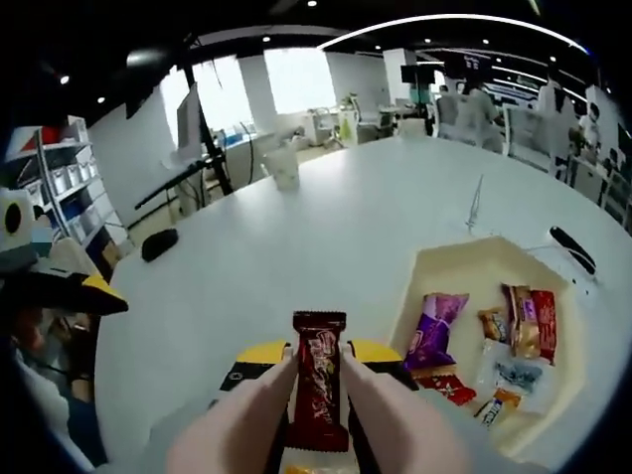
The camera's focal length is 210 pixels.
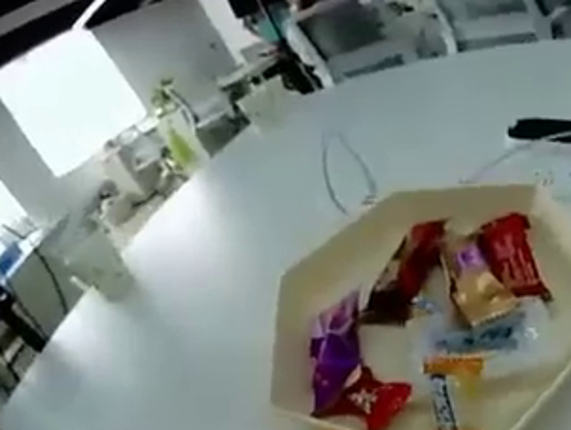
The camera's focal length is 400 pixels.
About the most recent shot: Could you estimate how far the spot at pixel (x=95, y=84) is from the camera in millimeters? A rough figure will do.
4813 mm.
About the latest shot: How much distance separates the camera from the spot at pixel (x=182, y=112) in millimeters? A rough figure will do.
3704 mm.
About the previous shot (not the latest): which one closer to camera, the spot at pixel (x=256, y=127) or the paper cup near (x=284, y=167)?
The paper cup near (x=284, y=167).
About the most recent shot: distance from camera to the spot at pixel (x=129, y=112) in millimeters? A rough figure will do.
5125 mm.
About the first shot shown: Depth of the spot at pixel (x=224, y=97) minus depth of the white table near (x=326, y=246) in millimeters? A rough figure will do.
3084 mm.
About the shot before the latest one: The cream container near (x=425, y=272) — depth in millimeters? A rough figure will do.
175 mm.
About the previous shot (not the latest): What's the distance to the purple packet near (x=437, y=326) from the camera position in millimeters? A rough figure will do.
124 mm.
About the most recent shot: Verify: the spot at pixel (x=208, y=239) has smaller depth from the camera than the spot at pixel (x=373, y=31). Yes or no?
Yes.
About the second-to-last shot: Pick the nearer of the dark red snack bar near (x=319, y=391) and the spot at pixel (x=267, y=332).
The dark red snack bar near (x=319, y=391).
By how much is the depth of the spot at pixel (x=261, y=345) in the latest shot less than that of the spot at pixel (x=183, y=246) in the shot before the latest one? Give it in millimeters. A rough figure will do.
60 mm.
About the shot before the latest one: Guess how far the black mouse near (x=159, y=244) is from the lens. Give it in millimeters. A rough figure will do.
344 mm.
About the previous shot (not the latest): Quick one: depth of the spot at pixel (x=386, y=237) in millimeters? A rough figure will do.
256 mm.
